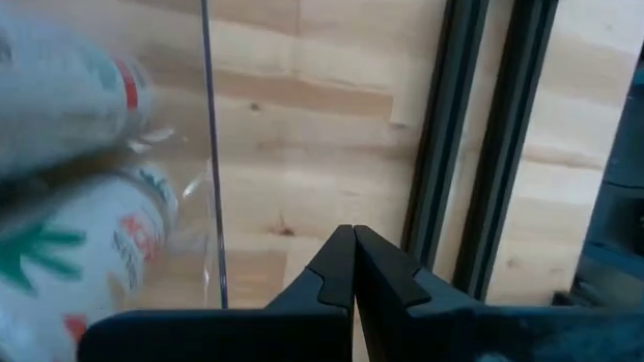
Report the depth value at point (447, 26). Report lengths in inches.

9

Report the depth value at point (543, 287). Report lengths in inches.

12

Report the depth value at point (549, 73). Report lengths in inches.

10

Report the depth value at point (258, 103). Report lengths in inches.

9

